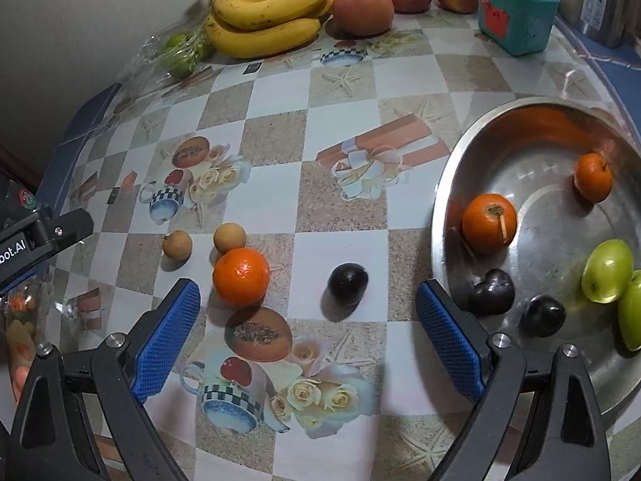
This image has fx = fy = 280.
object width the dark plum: 0.9 inches
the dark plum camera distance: 6.2 inches
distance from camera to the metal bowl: 6.4 inches
